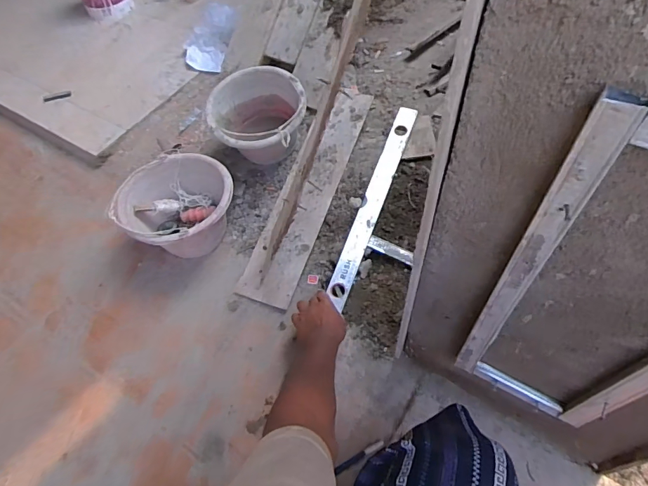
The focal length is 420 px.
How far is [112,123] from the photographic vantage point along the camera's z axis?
1263mm

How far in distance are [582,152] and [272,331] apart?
0.73 metres

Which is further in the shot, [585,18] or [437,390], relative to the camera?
[437,390]

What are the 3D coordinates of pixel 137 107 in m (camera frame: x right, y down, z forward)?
(-0.571, -0.415, 1.287)

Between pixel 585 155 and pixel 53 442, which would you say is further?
pixel 53 442

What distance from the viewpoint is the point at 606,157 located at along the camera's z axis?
1.038ft

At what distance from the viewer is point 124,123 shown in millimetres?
1261

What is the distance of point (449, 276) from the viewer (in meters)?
0.57

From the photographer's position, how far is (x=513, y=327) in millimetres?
568

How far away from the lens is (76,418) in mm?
870

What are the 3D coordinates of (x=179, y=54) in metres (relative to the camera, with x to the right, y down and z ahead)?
(-0.482, -0.628, 1.402)

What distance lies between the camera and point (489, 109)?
355 mm

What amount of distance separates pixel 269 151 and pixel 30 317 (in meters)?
0.69

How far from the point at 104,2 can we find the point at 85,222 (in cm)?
90.5

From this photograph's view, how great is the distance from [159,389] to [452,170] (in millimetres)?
764

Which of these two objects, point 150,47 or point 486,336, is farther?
point 150,47

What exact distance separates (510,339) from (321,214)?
536 mm

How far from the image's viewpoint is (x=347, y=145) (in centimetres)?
107.8

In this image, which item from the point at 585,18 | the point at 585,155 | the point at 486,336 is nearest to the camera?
the point at 585,18

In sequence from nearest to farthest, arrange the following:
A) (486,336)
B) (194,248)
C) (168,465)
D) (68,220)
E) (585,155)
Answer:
(585,155), (486,336), (168,465), (194,248), (68,220)

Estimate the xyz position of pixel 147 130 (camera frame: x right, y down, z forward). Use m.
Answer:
(-0.520, -0.330, 1.242)

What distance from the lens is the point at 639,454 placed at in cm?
64.5

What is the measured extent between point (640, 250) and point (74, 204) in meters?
1.29
